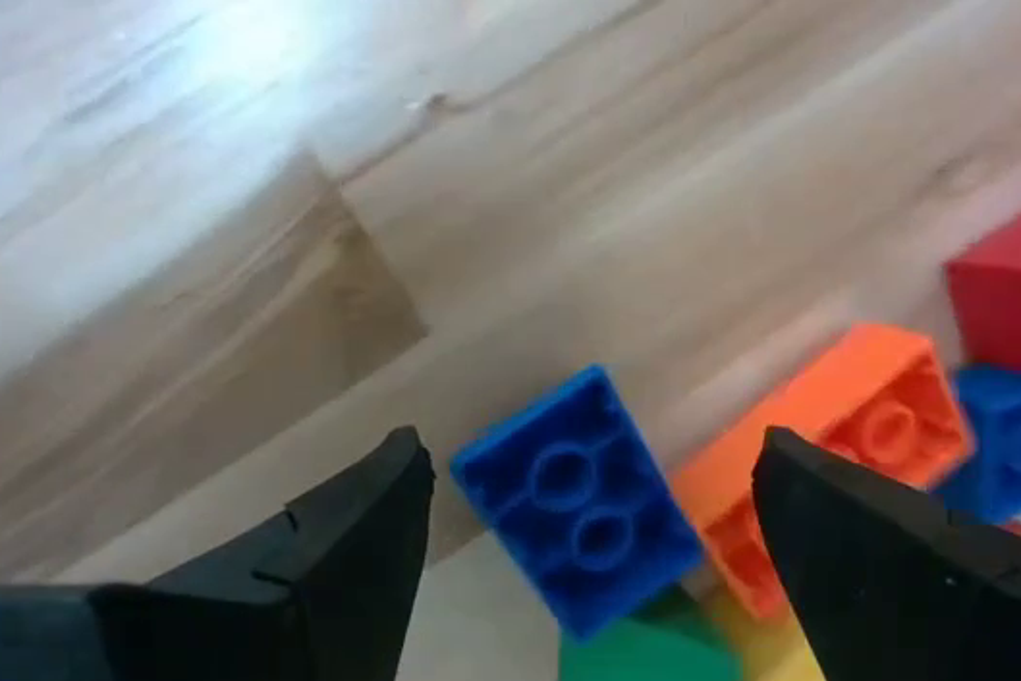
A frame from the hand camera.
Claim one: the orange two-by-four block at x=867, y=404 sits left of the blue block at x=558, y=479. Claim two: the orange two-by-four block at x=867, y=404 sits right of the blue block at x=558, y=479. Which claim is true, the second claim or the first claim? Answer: the second claim
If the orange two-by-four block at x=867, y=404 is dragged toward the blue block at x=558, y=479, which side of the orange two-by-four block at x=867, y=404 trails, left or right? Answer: right
